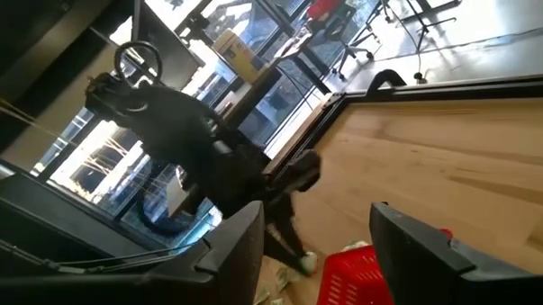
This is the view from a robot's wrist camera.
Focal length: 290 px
The small square red plastic bin at (355, 298) sits 0.29m from the gripper's fingertips.
